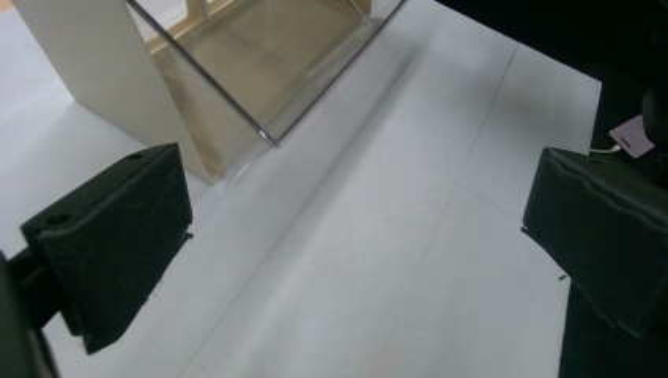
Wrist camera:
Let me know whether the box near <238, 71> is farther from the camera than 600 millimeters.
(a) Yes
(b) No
b
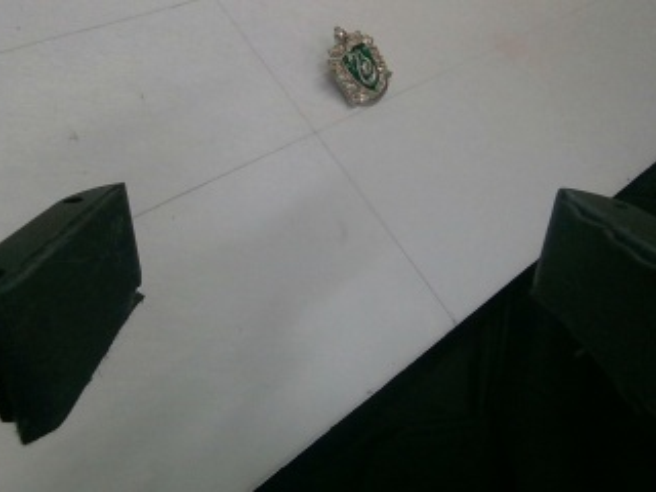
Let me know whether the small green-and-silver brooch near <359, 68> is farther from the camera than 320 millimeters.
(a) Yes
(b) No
b
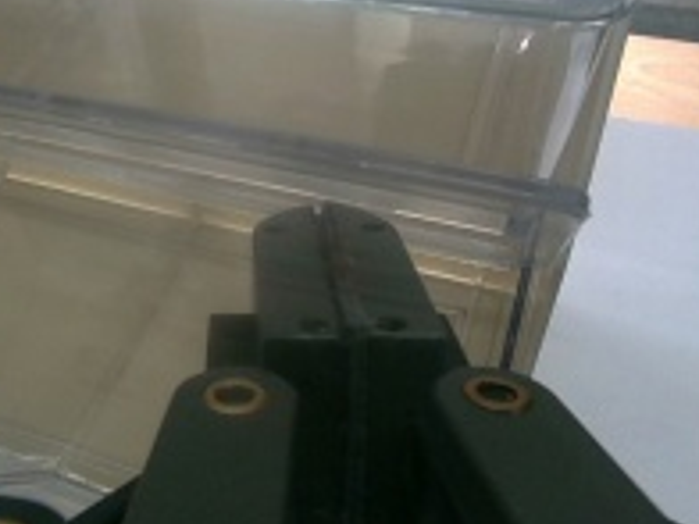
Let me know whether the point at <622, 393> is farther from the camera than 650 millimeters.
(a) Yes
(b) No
b
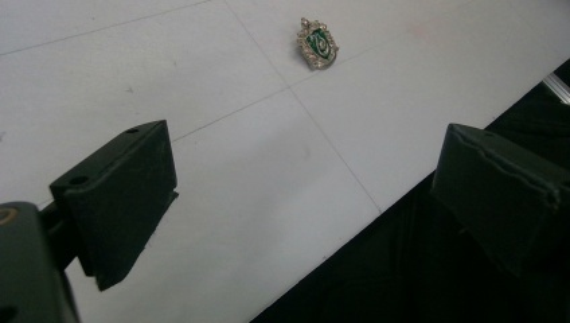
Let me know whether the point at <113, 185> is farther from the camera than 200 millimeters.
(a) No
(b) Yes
a
